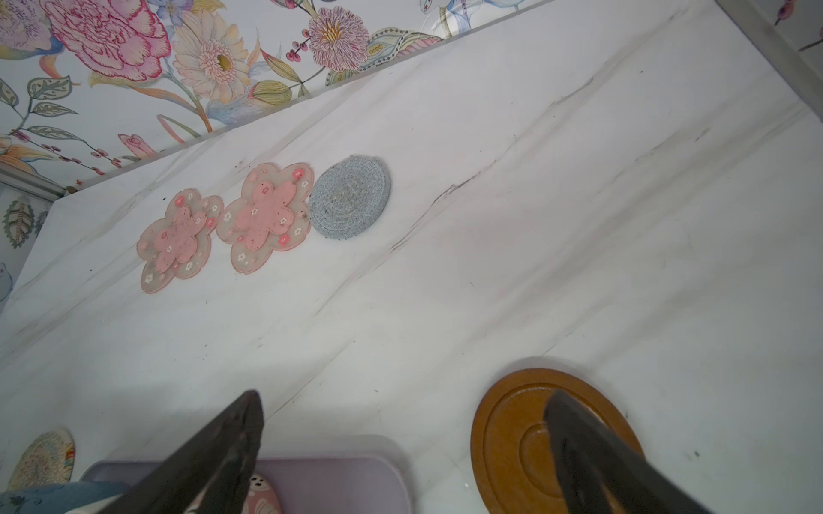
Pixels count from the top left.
Say how far the tool tip is from the brown round disc coaster near (512, 461). Use centimetres.
~16.6 cm
